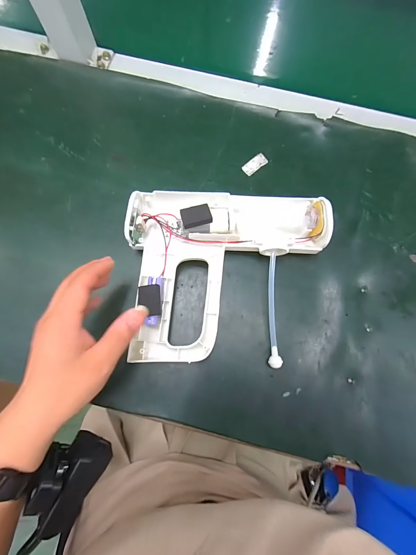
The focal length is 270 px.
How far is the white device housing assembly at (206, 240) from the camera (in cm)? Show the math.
Endpoints: (124, 236), (332, 236)
Physical size ~ 22.1 cm
Apparent size = 332 - 124 = 208 px
Depth = focal length * physical size / apparent size = 270 * 22.1 / 208 = 28.7 cm
